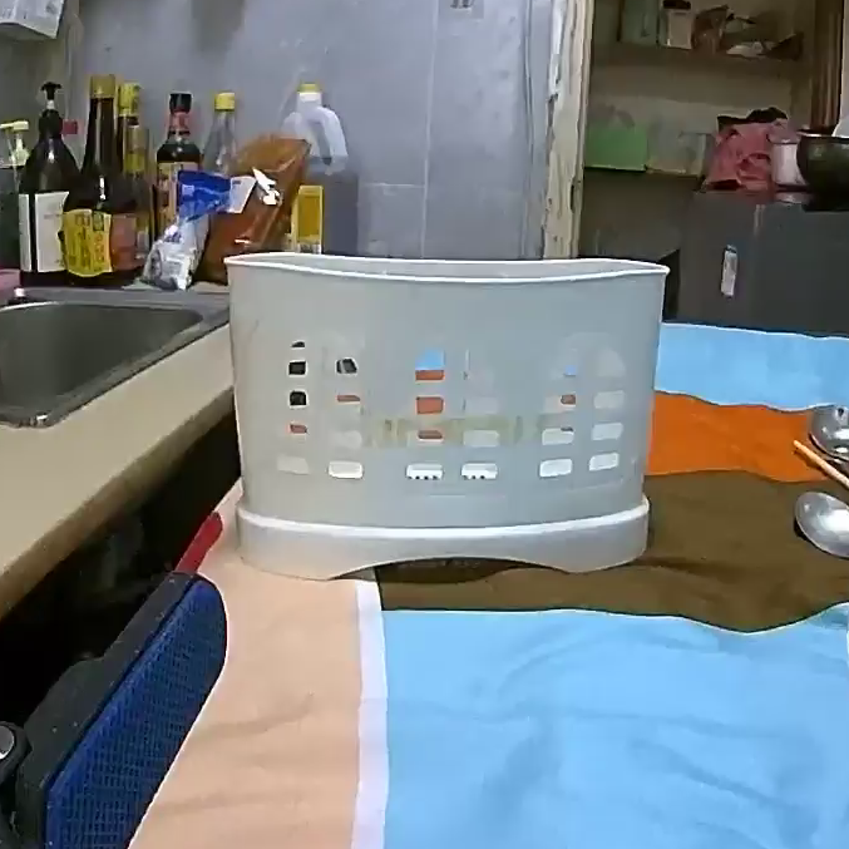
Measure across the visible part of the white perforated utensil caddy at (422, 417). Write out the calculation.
True size ≈ 17.7 cm
Edge pixels: (236, 414), (649, 422)
Size in the image = sqrt((649 - 236)^2 + (422 - 414)^2) = 413 px
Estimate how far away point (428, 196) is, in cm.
102.1
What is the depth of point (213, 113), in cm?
98.4
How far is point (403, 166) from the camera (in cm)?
101.1
